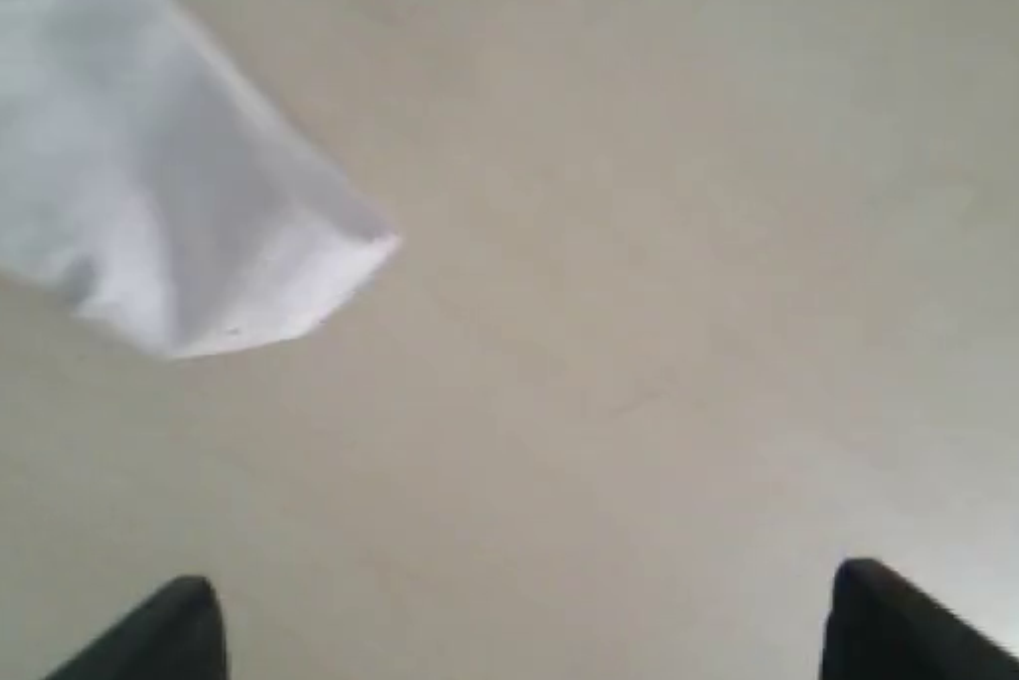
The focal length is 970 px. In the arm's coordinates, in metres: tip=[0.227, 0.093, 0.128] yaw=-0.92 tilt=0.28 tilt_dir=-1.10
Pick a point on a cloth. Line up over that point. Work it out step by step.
Cloth: at (90, 151)
Spot straight below the gripper: (371, 291)
Offset right in the image: about -0.058 m
Offset up in the image: about 0.036 m
Image right, in the arm's axes = (cos(yaw), sin(yaw)) = (cos(-0.92), sin(-0.92)) = (0.606, -0.796)
Image up, in the arm's axes = (-sin(yaw), cos(yaw)) = (0.796, 0.606)
Move = offset right * image right + offset up * image up = -0.058 * (0.606, -0.796) + 0.036 * (0.796, 0.606) = (-0.006, 0.068) m
New position = tip + move = (0.227, 0.093) + (-0.006, 0.068) = (0.221, 0.161) m
Distance to move = sqrt((-0.006)^2 + 0.068^2) = 0.068 m
Lined up before the move (within 0.02 m)? 0.068 >= 0.02, so no
